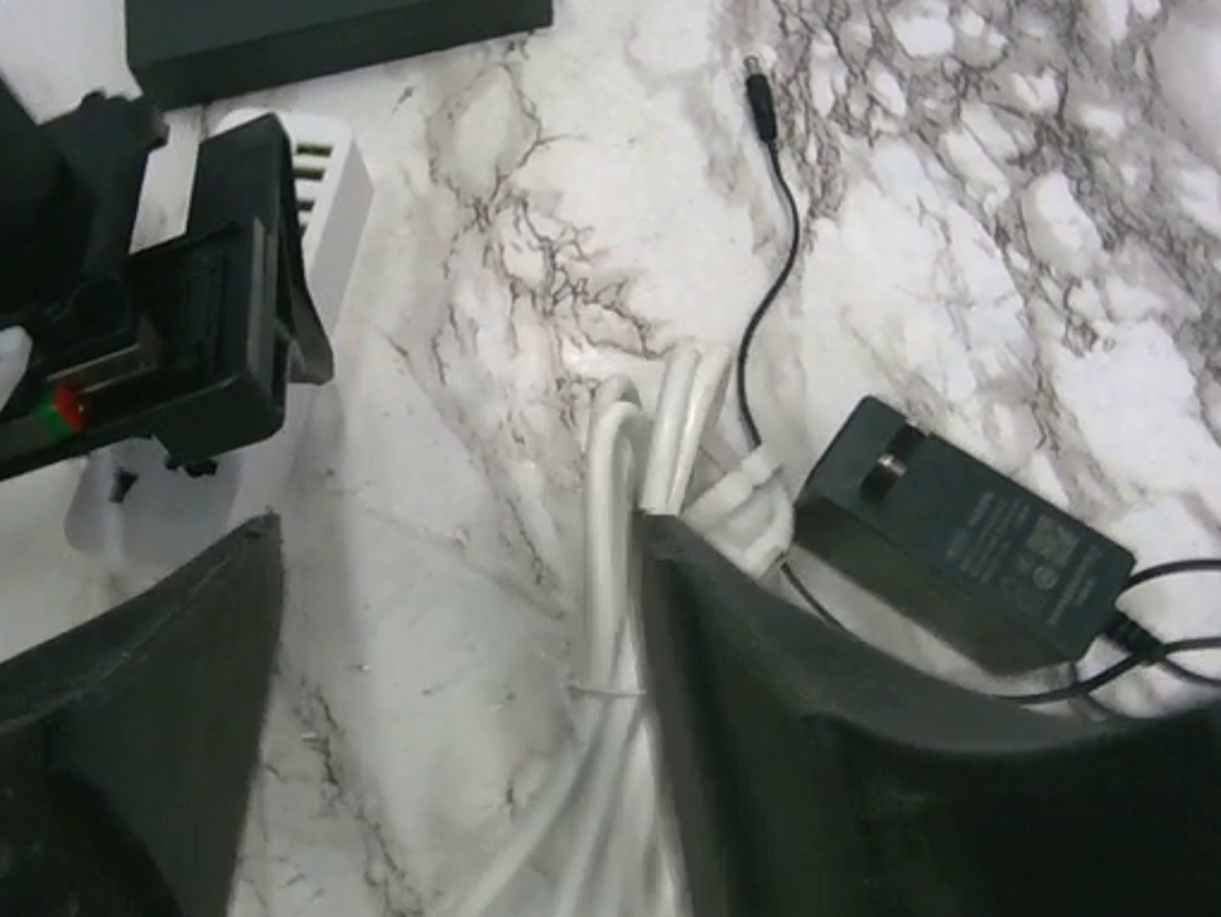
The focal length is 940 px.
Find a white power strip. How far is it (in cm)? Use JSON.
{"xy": [171, 518], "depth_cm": 26.5}
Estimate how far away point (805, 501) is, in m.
0.25
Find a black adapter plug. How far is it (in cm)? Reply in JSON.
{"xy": [906, 513], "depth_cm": 23.0}
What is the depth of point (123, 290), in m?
0.16
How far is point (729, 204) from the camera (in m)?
0.32
